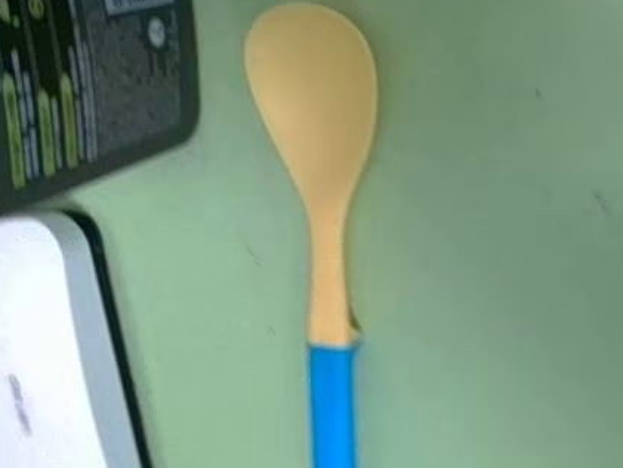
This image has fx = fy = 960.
So how far is the surface at (74, 237) from the surface at (222, 43)? Answer in a sentence. -> That's roughly 3.4 in.
What's the depth to the surface at (99, 276)? Tell me briefly. -> About 13.7 in from the camera.
Using depth, how far is the surface at (99, 276) from the surface at (249, 320)? Tell me briefly. -> About 2.5 in, straight-line.
Where along the depth axis is the surface at (407, 342), counting from the camera? Tell me briefly. -> 11.8 in or so.
I'd like the distance from the camera to the surface at (385, 200). Tell me briefly. -> Depth: 11.3 in.
